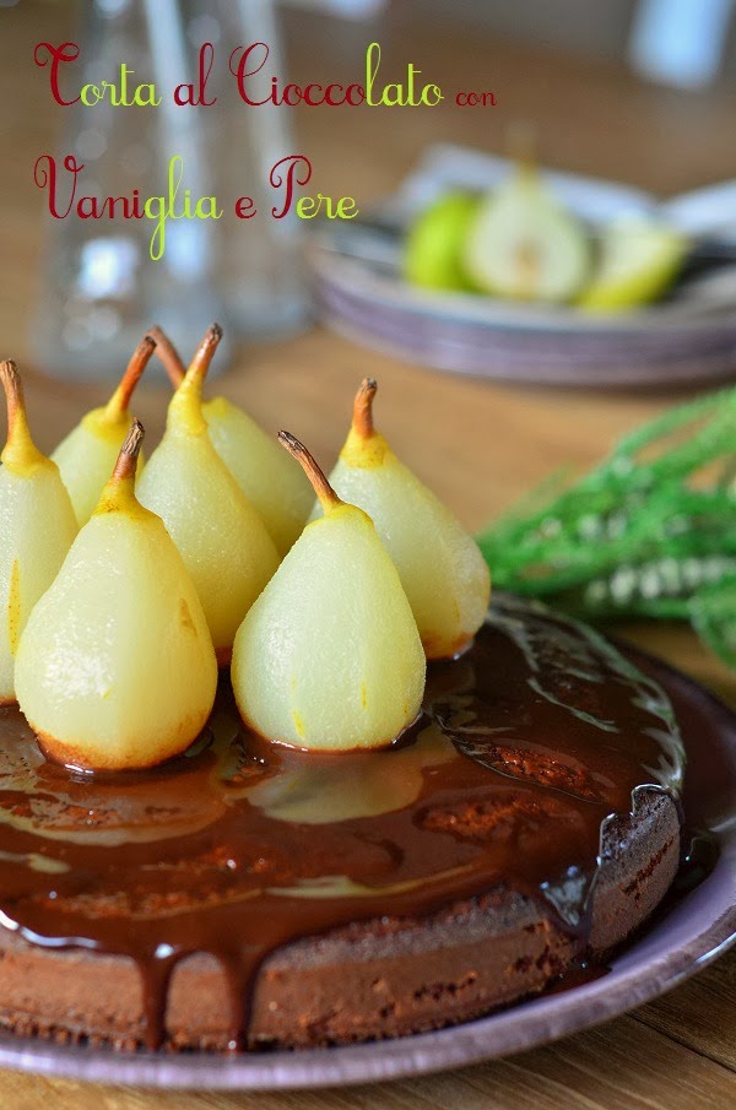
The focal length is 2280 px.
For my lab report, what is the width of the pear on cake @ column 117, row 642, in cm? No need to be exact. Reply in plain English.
About 5 cm.
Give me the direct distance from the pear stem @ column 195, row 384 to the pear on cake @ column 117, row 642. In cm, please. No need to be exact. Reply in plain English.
Looks like 9 cm.
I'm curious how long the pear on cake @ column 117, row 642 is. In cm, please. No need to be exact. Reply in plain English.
My estimate is 9 cm.
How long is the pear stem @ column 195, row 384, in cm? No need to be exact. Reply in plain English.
3 cm or so.
